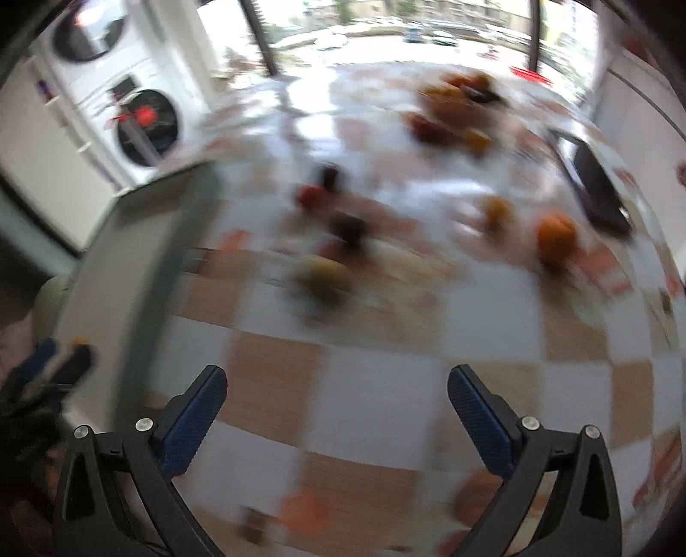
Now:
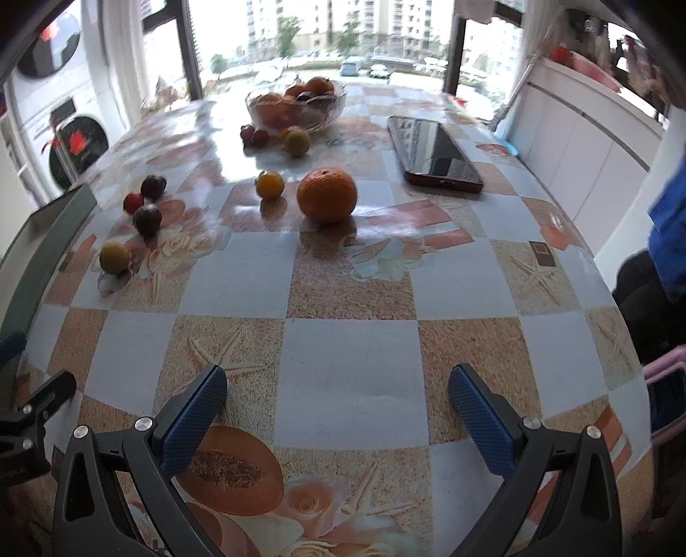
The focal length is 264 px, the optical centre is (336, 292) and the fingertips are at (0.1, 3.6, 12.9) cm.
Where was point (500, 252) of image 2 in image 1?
[645, 299]
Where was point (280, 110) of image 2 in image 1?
[458, 109]
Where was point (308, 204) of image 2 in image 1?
[548, 249]
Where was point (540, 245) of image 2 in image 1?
[663, 291]
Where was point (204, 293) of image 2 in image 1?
[470, 335]
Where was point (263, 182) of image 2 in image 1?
[494, 207]
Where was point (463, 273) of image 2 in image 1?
[629, 320]
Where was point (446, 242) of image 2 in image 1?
[620, 290]
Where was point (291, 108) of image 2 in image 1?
[470, 108]
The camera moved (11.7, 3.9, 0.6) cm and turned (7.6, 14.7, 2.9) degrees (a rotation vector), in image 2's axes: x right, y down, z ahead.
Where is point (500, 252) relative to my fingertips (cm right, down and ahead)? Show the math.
Match in image 1: (645, 299)
Lens distortion: noticeable, but triangulation still works here
Without the rotation = (645, 299) rotated by (-7.6, -14.7, -2.9) degrees = (522, 318)
Parallax in y = 318 − 252 = 66 px
Pixels from centre = 318 − 292 = 26 px
Depth = (focal length × move down − pixels from centre × move ahead) ÷ parallax = (264 × 3.9 − 26 × 0.6) ÷ 66 = (1029.6 − 15.6) ÷ 66 = 1014 ÷ 66 = 15.4 cm
Right of the camera ≈ 11.3 cm
Down from the camera ≈ -2.7 cm
Offset = (right, down, depth) − fingertips = (11.3, -2.7, 15.4) − (0.1, 3.6, 12.9) = (11.2, -6.3, 2.5) cm
Between the fingers? no
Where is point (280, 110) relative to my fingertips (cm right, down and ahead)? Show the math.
Match in image 1: (458, 109)
Lens distortion: too large to triangulate
Depth ≈ 22.8 cm
Right of the camera ≈ -6.0 cm
Down from the camera ≈ -19.5 cm
Offset = (right, down, depth) − fingertips = (-6.0, -19.5, 22.8) − (0.1, 3.6, 12.9) = (-6.1, -23.1, 9.9) cm
Between the fingers? no
